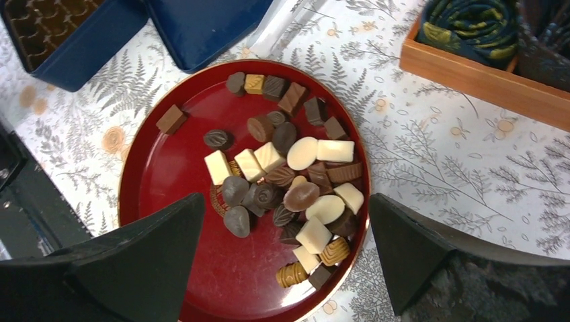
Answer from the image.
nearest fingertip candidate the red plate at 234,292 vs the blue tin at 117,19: the red plate
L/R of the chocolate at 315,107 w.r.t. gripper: right
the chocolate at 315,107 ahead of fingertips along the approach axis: 15.5cm
